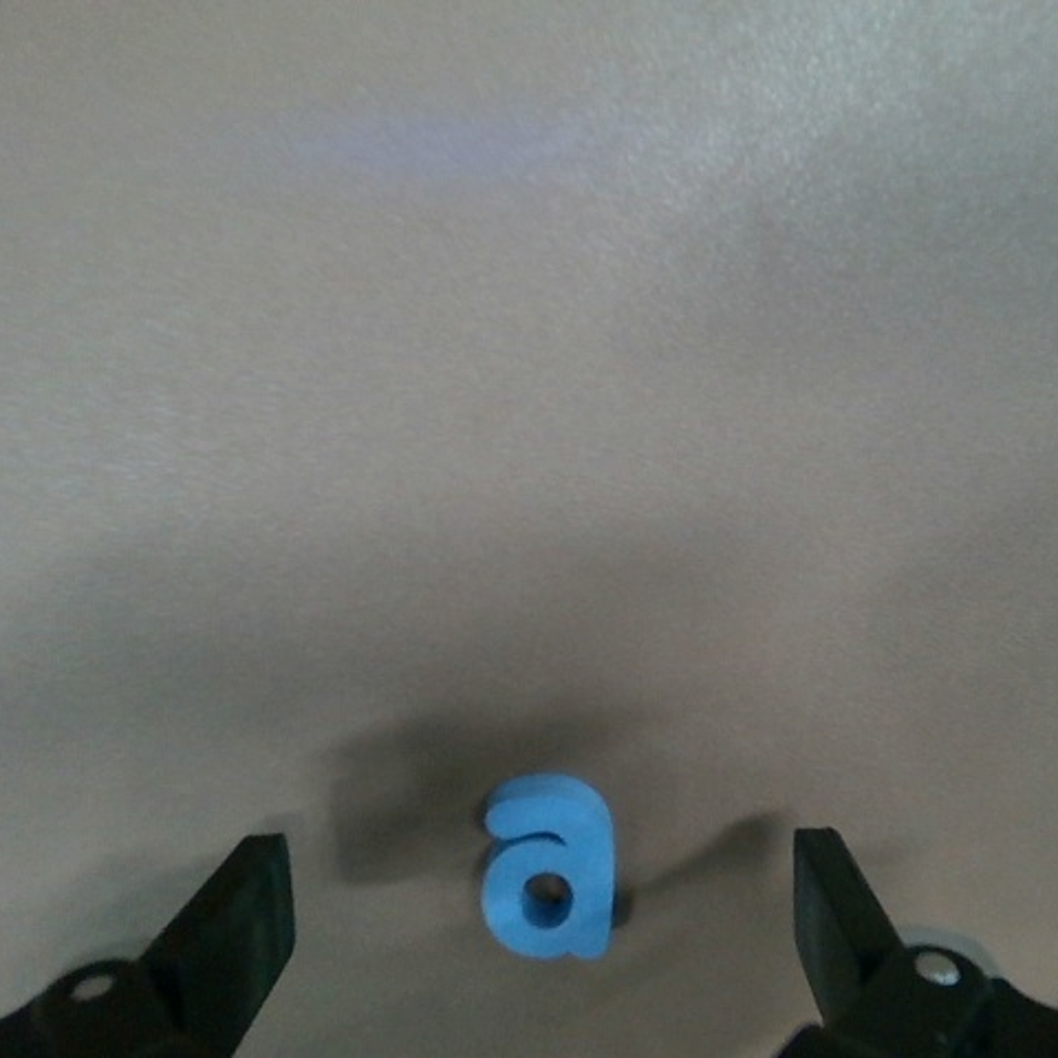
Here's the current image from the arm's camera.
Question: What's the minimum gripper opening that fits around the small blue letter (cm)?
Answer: 2.2 cm

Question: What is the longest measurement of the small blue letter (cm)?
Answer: 3.4 cm

